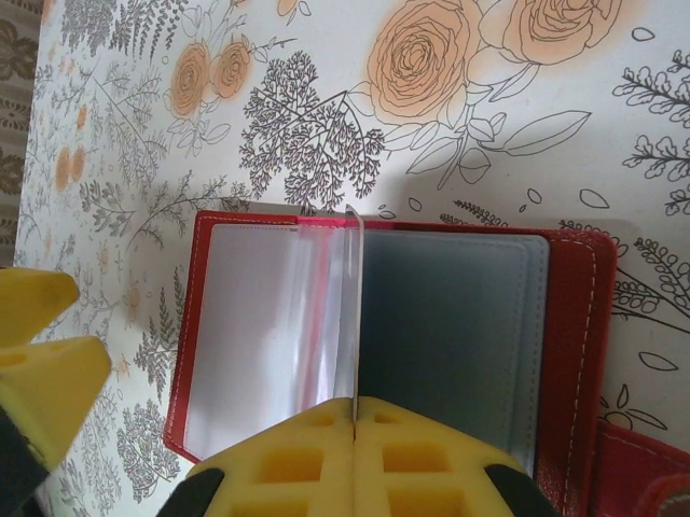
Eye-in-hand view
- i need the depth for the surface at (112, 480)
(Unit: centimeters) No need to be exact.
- about 26 centimeters
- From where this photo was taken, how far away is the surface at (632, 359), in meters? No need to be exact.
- about 0.09 meters
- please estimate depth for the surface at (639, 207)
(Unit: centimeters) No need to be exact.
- about 9 centimeters
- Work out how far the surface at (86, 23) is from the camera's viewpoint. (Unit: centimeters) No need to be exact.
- about 35 centimeters
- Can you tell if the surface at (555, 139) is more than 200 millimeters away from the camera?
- no
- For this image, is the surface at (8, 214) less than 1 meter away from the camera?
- yes
